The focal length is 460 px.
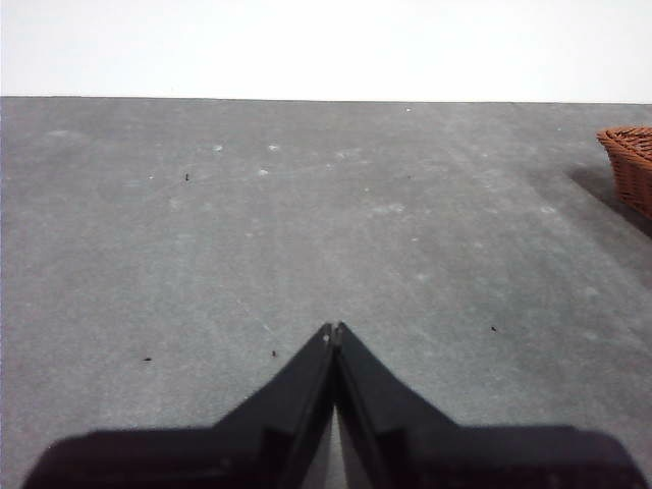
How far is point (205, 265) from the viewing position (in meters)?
0.342

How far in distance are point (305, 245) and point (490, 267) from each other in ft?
0.486

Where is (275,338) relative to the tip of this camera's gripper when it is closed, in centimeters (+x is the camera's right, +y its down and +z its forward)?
(-3.6, 3.1, 15.2)

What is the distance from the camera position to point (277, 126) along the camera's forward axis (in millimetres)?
599

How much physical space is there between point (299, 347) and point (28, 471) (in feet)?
0.469

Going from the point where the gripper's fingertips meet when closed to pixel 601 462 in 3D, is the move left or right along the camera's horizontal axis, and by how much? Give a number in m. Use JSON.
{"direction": "right", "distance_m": 0.030}

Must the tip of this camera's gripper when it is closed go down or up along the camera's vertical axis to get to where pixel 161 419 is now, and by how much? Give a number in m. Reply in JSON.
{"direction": "down", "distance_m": 0.061}

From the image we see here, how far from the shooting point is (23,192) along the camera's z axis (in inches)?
16.40

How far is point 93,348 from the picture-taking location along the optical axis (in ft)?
0.884

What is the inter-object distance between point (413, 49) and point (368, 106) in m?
0.107

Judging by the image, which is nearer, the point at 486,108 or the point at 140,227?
the point at 140,227

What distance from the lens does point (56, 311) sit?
29.3 cm

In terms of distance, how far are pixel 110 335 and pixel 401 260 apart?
211 millimetres

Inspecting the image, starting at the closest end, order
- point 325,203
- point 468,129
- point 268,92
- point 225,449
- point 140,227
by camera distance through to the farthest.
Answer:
point 225,449, point 140,227, point 325,203, point 468,129, point 268,92

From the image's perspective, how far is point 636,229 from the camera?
0.428m

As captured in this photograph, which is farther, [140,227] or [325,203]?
[325,203]

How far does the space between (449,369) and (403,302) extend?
0.203 ft

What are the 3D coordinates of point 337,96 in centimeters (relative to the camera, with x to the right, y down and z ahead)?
(0.6, -23.0, 71.4)

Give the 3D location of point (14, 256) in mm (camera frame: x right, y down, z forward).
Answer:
(-232, 8, 338)

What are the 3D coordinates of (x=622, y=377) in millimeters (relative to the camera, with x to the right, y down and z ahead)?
(172, 79, 277)

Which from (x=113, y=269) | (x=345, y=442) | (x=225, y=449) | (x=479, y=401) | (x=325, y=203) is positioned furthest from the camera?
(x=325, y=203)

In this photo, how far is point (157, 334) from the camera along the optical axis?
282 millimetres

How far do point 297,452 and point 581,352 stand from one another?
0.270m

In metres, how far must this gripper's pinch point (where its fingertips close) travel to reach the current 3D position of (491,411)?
0.159

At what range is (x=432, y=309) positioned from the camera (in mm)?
318

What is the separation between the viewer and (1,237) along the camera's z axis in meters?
0.356

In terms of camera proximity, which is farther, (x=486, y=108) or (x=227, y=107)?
(x=486, y=108)
